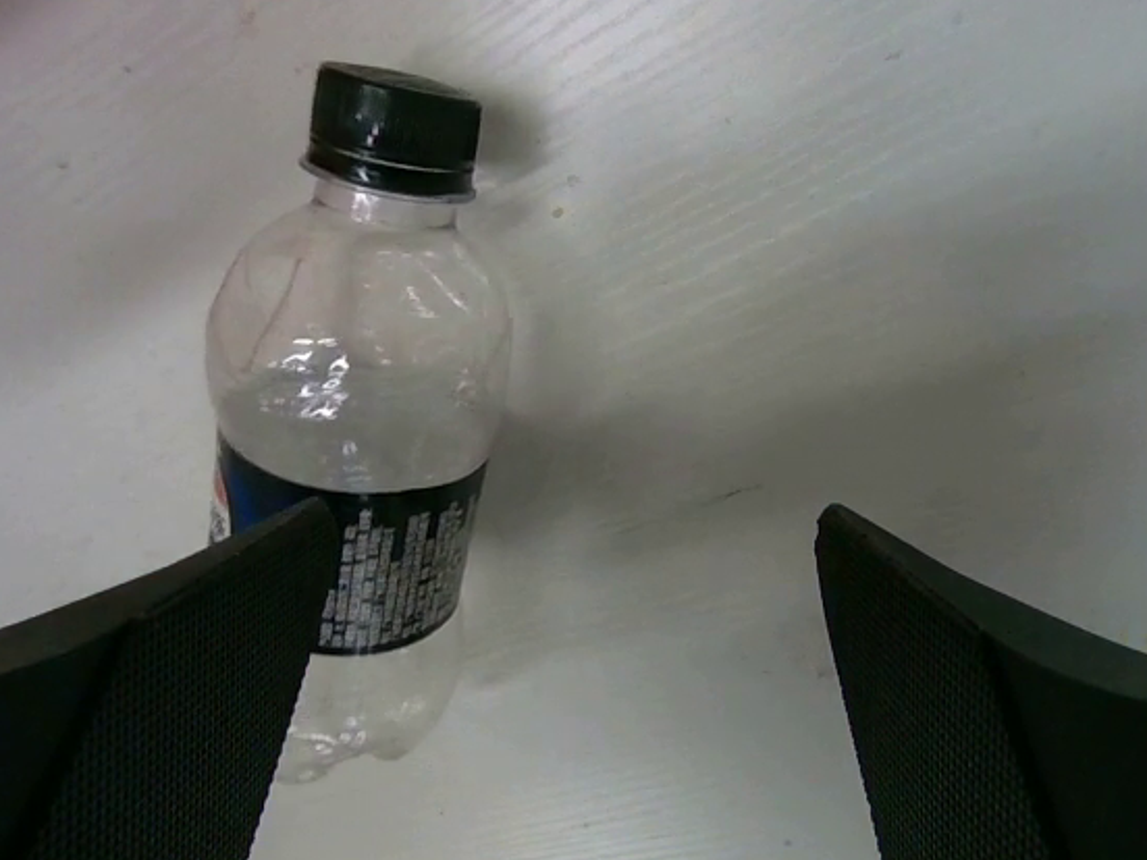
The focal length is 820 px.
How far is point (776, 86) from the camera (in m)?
0.156
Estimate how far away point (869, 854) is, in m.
0.235
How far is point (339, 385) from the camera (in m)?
0.149
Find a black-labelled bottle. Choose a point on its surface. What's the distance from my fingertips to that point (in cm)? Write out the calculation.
Where the fingertips would meet: at (574, 520), depth ≈ 14.9 cm
Black-labelled bottle: at (356, 325), depth ≈ 14.8 cm
Ahead = object depth − fingertip depth = 14.8 − 14.9 = -0.1 cm
Right of the fingertips ≈ -4.0 cm
Down from the fingertips ≈ -3.6 cm
Distance = √(ahead² + right² + down²) = √((-0.1)² + (-4.0)² + (-3.6)²) = 5.4 cm
